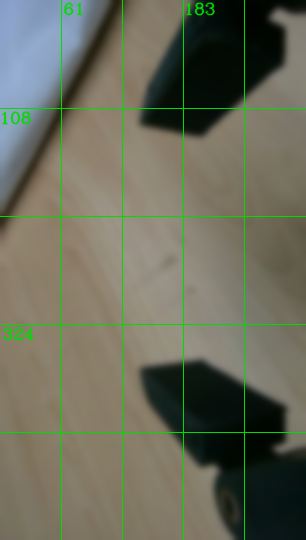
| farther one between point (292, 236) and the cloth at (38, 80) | cloth at (38, 80) |
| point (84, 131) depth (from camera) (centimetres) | 21 |
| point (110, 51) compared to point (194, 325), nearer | point (194, 325) |
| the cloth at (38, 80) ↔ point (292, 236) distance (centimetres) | 21 |
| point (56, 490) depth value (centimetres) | 24 |
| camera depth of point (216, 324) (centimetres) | 15 |
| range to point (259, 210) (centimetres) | 14 |
